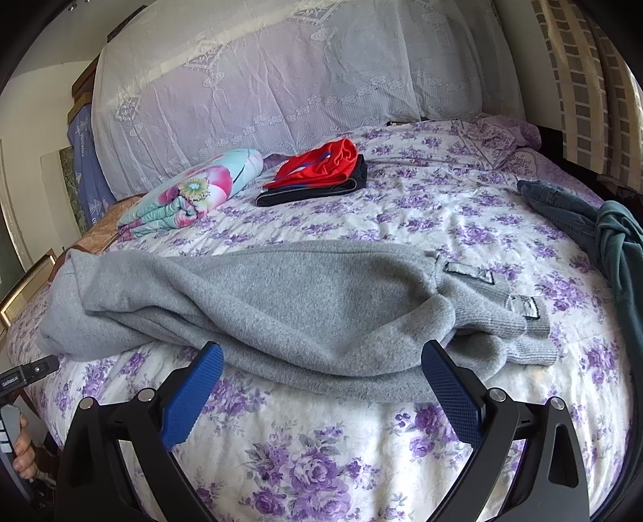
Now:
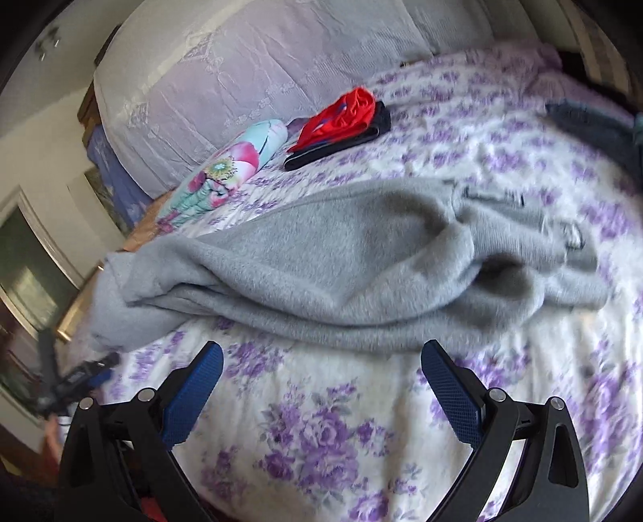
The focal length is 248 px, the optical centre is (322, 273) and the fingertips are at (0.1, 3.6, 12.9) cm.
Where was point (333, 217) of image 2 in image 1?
[318, 269]
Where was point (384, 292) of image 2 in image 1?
[378, 350]
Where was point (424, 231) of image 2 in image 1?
[407, 298]
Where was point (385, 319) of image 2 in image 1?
[377, 372]
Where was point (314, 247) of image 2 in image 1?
[298, 295]
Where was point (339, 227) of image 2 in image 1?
[323, 280]
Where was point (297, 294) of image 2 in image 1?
[294, 343]
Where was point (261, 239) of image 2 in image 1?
[241, 277]
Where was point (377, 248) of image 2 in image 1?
[361, 306]
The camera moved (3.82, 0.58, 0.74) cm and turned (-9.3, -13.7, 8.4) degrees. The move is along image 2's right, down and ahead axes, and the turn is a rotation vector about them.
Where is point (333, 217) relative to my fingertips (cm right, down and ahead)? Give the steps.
Same point in image 1: (318, 269)
Lens distortion: small
With the camera's turn undone = (318, 269) rotated by (9.3, 13.7, -8.4) degrees = (375, 224)
Shift in x = 375 − 333 = 42 px
Pixels from centre = 375 − 322 = 53 px
Depth = (focal length × move right − pixels from centre × move ahead) / shift = (248 × 3.82 − 53 × 0.74) / 42 = (947.36 − 39.22) / 42 = 908.14 / 42 = 21.6 cm
Right of the camera = (x − centre x) × depth / focal length = (333 − 322) × 21.6 / 248 = 1.0 cm
Down from the camera = (y − centre y) × depth / focal length = (217 − 273) × 21.6 / 248 = -4.9 cm
Offset = (right, down, depth) − fingertips = (1.0, -4.9, 21.6) − (0.1, 3.6, 12.9) = (0.9, -8.5, 8.7) cm
Would closing now pinch that exact spot? no
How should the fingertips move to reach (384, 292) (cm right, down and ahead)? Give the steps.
Same point in image 1: (378, 350)
Lens distortion: small
With the camera's turn undone = (378, 350) rotated by (9.3, 13.7, -8.4) degrees = (451, 299)
Shift in x = 451 − 384 = 67 px
Pixels from centre = 451 − 322 = 129 px
Depth = (focal length × move right − pixels from centre × move ahead) / shift = (248 × 3.82 − 129 × 0.74) / 67 = (947.36 − 95.46) / 67 = 851.9 / 67 = 12.7 cm
Right of the camera = (x − centre x) × depth / focal length = (384 − 322) × 12.7 / 248 = 3.2 cm
Down from the camera = (y − centre y) × depth / focal length = (292 − 273) × 12.7 / 248 = 1.0 cm
Offset = (right, down, depth) − fingertips = (3.2, 1.0, 12.7) − (0.1, 3.6, 12.9) = (3.1, -2.6, -0.2) cm
Would closing now pinch that exact spot? no
